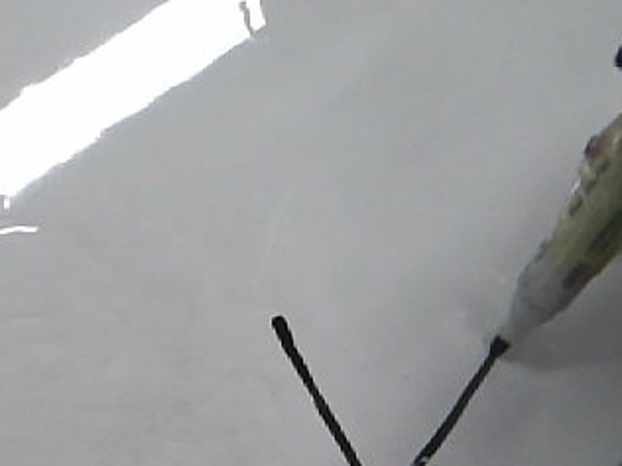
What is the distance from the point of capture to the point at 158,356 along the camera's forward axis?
0.854 ft

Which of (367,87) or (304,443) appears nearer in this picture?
(304,443)

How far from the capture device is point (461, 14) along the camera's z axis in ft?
1.065

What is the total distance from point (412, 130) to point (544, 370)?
8.2 cm

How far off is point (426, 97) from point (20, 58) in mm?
124

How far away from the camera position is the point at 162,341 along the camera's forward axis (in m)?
0.262

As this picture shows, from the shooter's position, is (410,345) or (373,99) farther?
(373,99)

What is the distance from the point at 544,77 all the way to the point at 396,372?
113mm

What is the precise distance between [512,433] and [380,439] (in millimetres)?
39

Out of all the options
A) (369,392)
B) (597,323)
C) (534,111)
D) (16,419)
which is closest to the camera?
(16,419)

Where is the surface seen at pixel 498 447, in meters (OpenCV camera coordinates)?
(0.052, 0.060, 0.275)

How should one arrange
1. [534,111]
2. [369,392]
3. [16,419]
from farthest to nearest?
[534,111] > [369,392] > [16,419]

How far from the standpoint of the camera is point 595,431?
283mm

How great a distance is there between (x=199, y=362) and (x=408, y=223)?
0.077 metres

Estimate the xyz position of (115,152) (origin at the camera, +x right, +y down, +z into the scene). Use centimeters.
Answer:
(-5.7, -2.3, 27.9)

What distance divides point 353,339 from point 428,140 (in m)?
0.069

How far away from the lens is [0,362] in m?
0.249

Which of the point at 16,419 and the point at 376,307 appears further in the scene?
the point at 376,307

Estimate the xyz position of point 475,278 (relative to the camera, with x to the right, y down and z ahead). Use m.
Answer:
(0.048, 0.014, 0.292)

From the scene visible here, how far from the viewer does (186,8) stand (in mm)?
301

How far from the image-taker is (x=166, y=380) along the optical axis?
258 millimetres

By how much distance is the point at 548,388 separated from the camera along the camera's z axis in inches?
11.20

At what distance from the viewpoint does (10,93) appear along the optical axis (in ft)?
0.910
